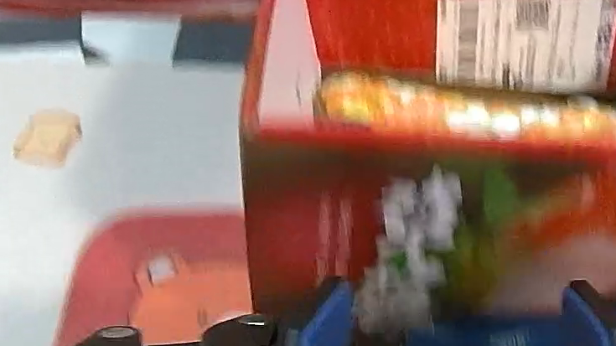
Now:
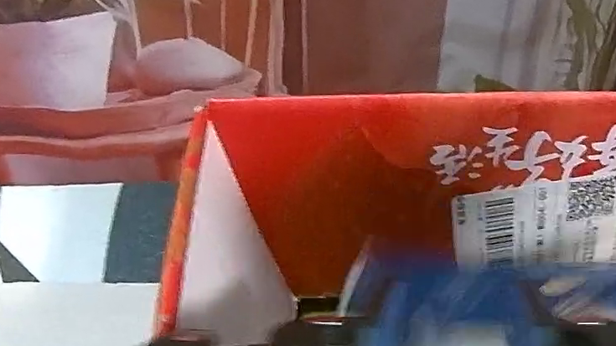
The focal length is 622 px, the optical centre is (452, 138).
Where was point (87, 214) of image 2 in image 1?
[158, 31]
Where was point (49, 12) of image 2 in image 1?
out of view
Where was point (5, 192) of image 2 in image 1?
[87, 18]
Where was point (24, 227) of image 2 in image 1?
[106, 36]
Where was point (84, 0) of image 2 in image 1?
out of view
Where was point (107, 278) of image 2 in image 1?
[176, 64]
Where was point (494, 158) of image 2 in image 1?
out of view
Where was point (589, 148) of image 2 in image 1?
out of view
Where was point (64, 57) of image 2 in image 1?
out of view
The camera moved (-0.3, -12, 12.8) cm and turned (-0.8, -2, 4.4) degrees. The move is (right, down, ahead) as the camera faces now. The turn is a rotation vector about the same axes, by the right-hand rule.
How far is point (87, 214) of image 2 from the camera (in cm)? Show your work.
Same point in image 1: (158, 31)
Lens distortion: too large to triangulate
Depth ≈ 32.9 cm
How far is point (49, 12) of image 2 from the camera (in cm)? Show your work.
Same point in image 1: out of view, so can't triangulate
Depth ≈ 38.3 cm
